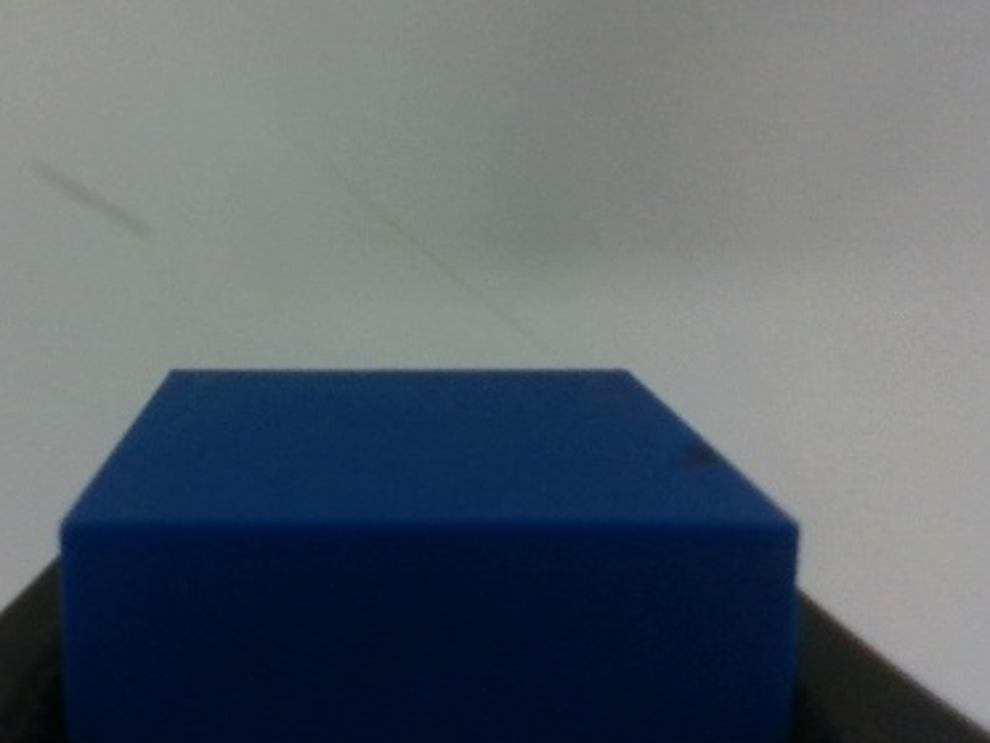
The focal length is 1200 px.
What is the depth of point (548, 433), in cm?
13.2
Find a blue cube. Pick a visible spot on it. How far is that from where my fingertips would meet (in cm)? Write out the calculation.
Where the fingertips would meet: at (402, 633), depth ≈ 11.9 cm
Blue cube: at (431, 577), depth ≈ 9.8 cm
Ahead = object depth - fingertip depth = 9.8 - 11.9 = -2.1 cm
Right of the fingertips ≈ 0.1 cm
Down from the fingertips ≈ -1.0 cm
Straight-line distance = √(ahead² + right² + down²) = √((-2.1)² + 0.1² + (-1.0)²) = 2.3 cm
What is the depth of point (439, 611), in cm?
9.7
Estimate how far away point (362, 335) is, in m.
0.223
